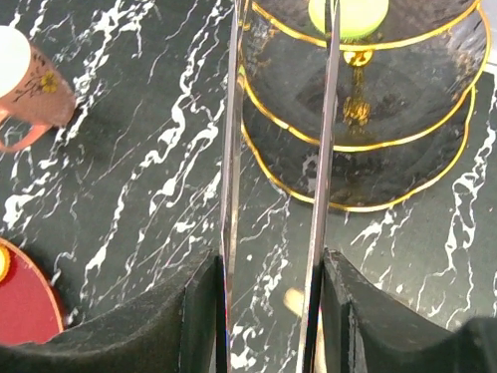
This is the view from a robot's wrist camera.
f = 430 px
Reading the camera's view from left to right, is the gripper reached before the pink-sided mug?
no
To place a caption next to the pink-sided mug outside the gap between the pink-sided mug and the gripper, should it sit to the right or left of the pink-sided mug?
left
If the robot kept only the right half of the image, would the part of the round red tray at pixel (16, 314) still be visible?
no
